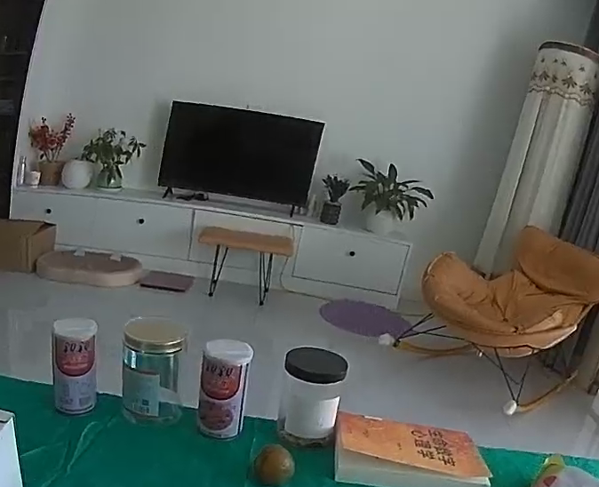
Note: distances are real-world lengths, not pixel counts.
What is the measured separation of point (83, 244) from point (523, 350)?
7.991 ft

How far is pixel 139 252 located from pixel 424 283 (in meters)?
1.656

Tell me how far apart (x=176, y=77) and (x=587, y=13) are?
257.3 cm

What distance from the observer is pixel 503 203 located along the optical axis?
3.055 meters

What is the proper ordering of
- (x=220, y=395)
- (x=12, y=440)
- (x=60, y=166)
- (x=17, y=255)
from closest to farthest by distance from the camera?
1. (x=12, y=440)
2. (x=220, y=395)
3. (x=17, y=255)
4. (x=60, y=166)

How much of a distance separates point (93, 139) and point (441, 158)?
2085 mm

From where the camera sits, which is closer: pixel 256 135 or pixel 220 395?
pixel 220 395

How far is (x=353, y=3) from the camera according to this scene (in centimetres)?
306.0

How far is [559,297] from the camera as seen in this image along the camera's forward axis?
2.322 metres

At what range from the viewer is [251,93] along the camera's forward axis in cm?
314.4

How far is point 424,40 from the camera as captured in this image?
10.154 ft

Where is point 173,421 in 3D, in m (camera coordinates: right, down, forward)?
(-0.182, 0.236, 0.722)

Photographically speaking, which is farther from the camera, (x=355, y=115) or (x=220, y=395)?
(x=355, y=115)

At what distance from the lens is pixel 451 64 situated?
3.112m

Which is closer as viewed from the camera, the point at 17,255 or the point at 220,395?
the point at 220,395

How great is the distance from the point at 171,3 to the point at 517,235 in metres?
2.478

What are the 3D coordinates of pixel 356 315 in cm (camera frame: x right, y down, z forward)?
(31.2, 39.5, 295.0)

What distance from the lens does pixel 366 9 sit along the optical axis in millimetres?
3066

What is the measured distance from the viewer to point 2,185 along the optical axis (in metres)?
3.104

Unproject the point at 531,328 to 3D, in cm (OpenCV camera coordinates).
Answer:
(88.9, 30.6, 194.7)

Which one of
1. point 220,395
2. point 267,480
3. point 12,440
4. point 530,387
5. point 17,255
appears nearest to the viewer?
point 12,440

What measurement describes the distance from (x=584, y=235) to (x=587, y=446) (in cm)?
122.7

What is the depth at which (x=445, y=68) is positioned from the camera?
311.7cm
